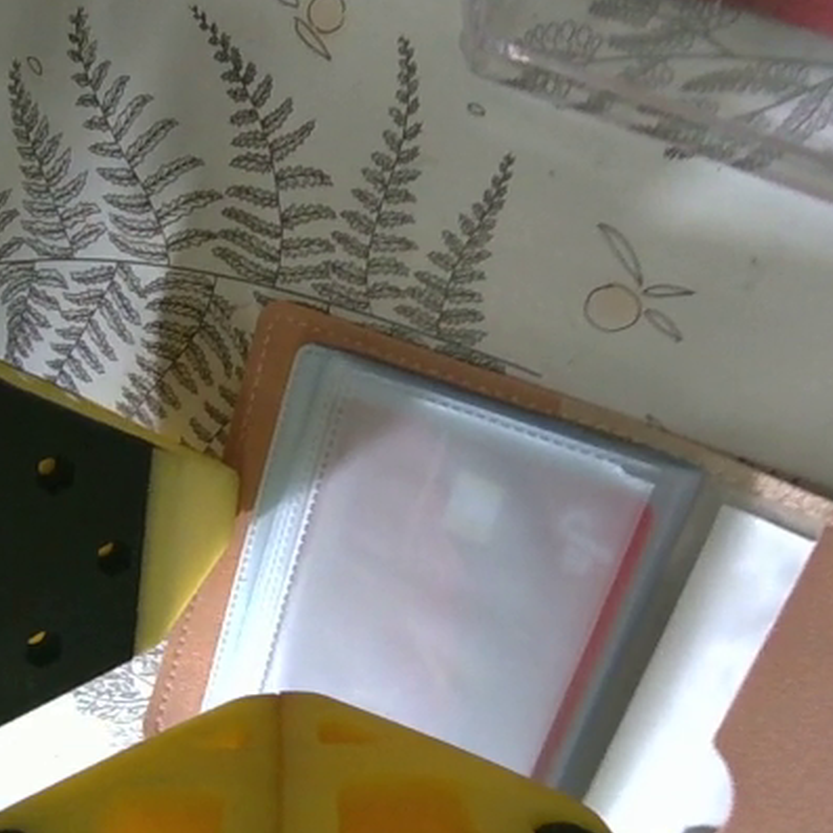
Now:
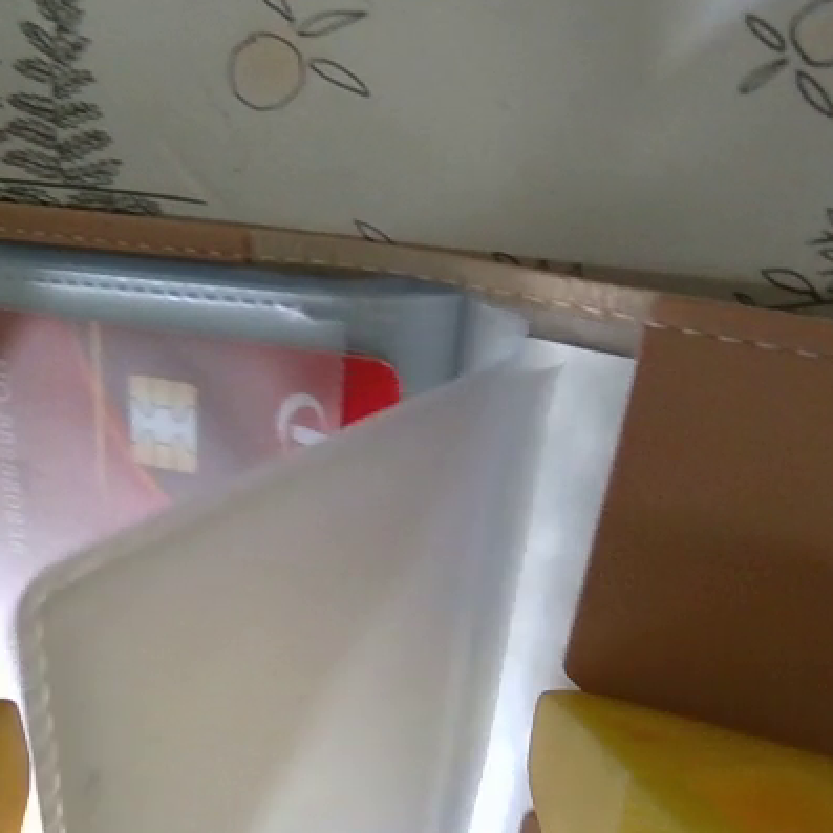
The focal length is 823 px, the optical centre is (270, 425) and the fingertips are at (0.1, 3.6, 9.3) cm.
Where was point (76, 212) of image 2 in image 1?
[439, 356]
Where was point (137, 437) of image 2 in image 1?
[450, 512]
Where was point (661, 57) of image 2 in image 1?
out of view
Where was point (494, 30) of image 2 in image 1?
[776, 326]
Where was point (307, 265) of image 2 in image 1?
[594, 428]
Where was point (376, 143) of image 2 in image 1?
[675, 370]
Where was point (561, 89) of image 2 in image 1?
[810, 373]
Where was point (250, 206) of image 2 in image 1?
[572, 385]
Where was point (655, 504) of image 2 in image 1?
[807, 639]
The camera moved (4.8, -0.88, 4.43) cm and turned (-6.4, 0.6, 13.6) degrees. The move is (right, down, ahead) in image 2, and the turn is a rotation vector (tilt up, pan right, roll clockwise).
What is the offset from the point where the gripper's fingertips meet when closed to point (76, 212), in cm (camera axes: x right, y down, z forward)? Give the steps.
In image 1: (439, 356)
Lens distortion: small
With the camera's turn undone = (439, 356) rotated by (6.4, -0.6, -13.6) degrees = (401, 226)
Parallax in x = 401 - 76 = 325 px
Pixels from centre = 401 - 270 = 131 px
Depth = (focal length × move right - pixels from centre × move ahead) / parallax = (823 × 4.8 - 131 × 4.43) / 325 = (3950.4 - 580.33) / 325 = 3370.07 / 325 = 10.4 cm
Right of the camera = (x - centre x) × depth / focal length = (76 - 270) × 10.4 / 823 = -2.5 cm
Down from the camera = (y - centre y) × depth / focal length = (212 - 425) × 10.4 / 823 = -2.7 cm
From the fingertips = (right, down, depth) - fingertips = (-2.5, -2.7, 10.4) - (0.1, 3.6, 9.3) = (-2.6, -6.3, 1.1) cm
Between the fingers? no
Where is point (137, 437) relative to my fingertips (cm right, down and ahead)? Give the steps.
In image 1: (450, 512)
Lens distortion: small
With the camera's turn undone = (450, 512) rotated by (6.4, -0.6, -13.6) degrees = (445, 377)
Parallax in x = 445 - 137 = 308 px
Pixels from centre = 445 - 270 = 175 px
Depth = (focal length × move right - pixels from centre × move ahead) / parallax = (823 × 4.8 - 175 × 4.43) / 308 = (3950.4 - 775.25) / 308 = 3175.15 / 308 = 10.3 cm
Right of the camera = (x - centre x) × depth / focal length = (137 - 270) × 10.3 / 823 = -1.7 cm
Down from the camera = (y - centre y) × depth / focal length = (437 - 425) × 10.3 / 823 = 0.2 cm
From the fingertips = (right, down, depth) - fingertips = (-1.7, 0.2, 10.3) - (0.1, 3.6, 9.3) = (-1.8, -3.4, 1.0) cm
Between the fingers? no
